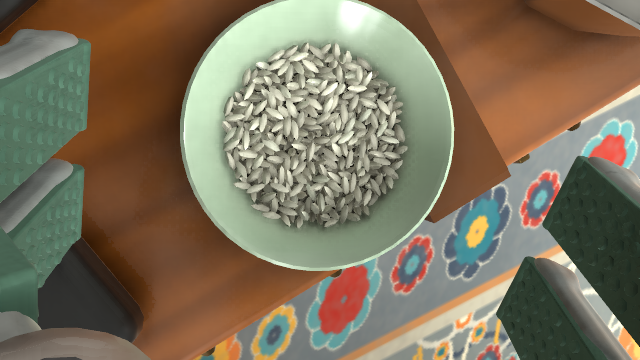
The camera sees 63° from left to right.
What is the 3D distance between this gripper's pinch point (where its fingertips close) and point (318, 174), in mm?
59

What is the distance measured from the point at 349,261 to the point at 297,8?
0.276ft

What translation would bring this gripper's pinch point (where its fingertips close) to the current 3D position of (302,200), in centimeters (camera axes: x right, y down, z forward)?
(-0.7, 0.4, 6.0)

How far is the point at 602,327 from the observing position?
117 mm

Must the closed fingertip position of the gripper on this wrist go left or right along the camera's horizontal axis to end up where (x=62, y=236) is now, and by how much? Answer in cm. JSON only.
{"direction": "left", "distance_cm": 5.9}

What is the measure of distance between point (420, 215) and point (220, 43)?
8.6 centimetres

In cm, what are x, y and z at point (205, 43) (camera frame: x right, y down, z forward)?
(-4.1, -4.9, 19.0)

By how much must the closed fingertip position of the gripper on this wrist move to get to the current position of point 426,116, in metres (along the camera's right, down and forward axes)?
(0.036, -0.026, 0.053)

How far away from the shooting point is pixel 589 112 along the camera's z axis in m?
0.210

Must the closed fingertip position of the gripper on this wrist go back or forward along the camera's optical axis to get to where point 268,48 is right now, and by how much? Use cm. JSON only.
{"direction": "forward", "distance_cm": 5.1}

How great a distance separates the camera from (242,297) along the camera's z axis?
19.5cm

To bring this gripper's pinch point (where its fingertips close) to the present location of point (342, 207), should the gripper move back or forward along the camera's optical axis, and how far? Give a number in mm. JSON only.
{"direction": "forward", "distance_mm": 59}

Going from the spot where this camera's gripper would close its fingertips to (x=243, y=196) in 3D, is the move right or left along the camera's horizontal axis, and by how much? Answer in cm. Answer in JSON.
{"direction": "left", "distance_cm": 2.7}

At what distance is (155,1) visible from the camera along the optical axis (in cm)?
18.7

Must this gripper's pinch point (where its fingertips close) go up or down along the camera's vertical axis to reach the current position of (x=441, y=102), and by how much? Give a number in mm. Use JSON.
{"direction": "up", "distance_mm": 30}

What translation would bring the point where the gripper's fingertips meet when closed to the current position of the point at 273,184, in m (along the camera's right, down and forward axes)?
(-0.017, -0.002, 0.053)

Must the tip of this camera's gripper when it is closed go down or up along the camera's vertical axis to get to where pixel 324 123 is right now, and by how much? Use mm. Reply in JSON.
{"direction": "up", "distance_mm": 24}

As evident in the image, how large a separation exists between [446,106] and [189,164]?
0.086m

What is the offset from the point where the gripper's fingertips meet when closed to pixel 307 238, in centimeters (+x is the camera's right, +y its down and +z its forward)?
(-0.5, 1.6, 5.3)

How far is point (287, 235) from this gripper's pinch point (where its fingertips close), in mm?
55
